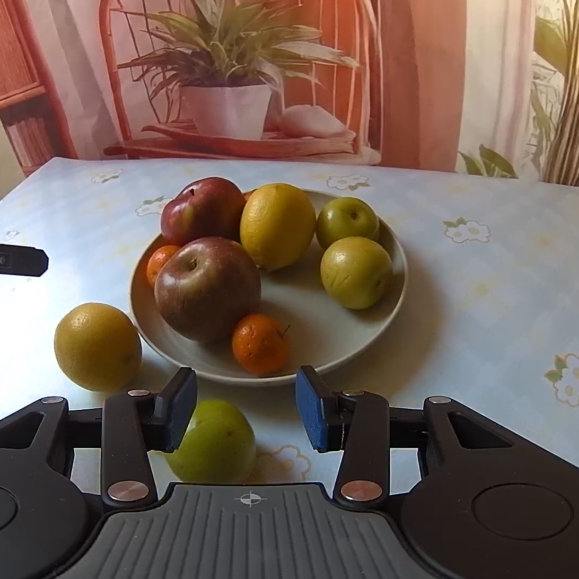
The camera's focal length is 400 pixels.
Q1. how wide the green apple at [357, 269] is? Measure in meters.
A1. About 0.047m across.

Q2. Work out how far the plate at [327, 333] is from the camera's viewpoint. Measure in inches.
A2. I'd say 10.0in.

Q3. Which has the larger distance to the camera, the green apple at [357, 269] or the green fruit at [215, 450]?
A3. My answer is the green apple.

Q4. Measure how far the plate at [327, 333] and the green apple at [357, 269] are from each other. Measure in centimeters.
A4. It's about 4.7cm.

